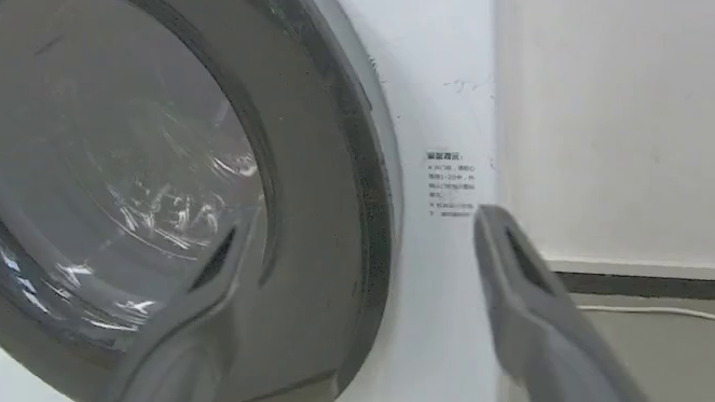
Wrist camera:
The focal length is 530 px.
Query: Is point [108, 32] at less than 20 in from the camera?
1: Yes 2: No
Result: 1
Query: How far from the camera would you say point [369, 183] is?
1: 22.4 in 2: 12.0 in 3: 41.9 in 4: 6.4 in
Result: 2
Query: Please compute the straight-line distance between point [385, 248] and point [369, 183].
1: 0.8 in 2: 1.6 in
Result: 2
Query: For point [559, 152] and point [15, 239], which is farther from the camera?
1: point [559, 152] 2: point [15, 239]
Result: 1
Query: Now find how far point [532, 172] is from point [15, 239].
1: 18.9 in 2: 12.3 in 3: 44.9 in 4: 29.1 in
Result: 4
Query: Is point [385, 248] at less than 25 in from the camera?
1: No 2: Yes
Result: 2
